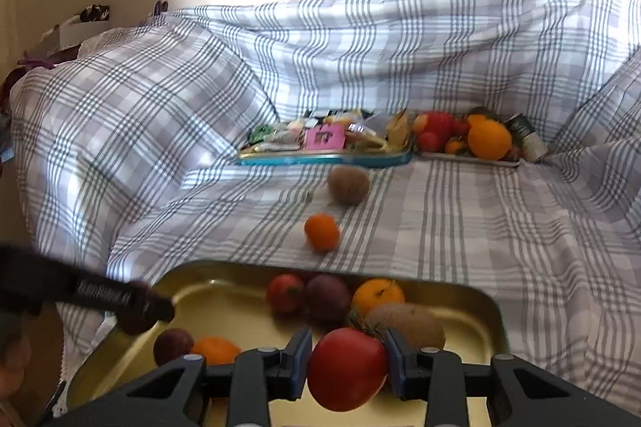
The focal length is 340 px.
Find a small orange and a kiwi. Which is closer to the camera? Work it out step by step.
Small orange: pixel (322, 230), depth ≈ 34.3 cm
Kiwi: pixel (423, 331), depth ≈ 21.7 cm
Comparison: 21.7 < 34.3
Closer: kiwi
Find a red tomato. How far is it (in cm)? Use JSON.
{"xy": [347, 366], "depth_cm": 11.9}
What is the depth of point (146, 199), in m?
0.51
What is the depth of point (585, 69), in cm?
41.9
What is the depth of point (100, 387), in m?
0.21
